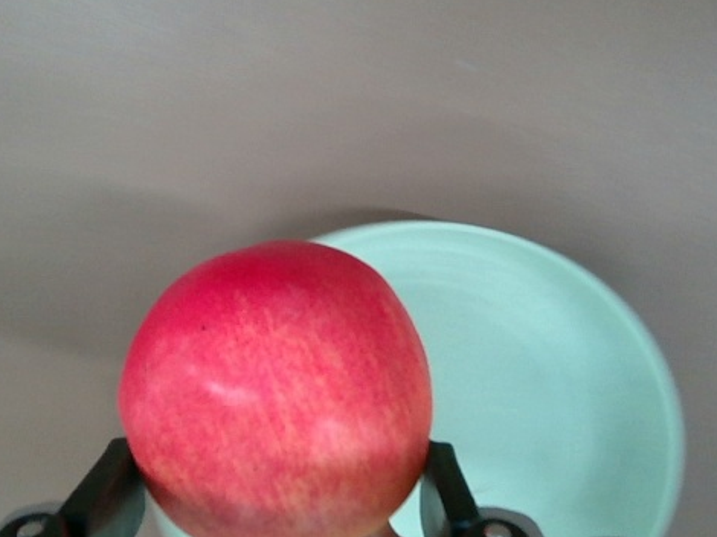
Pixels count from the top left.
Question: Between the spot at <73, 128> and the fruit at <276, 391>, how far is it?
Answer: 19.7 centimetres

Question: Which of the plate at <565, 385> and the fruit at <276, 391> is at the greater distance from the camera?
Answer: The plate

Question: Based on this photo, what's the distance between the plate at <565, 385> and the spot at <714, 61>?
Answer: 15.5 centimetres

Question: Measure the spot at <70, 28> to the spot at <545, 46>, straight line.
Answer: 20.4 centimetres

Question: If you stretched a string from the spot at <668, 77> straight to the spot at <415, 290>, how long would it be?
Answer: 14.3 centimetres

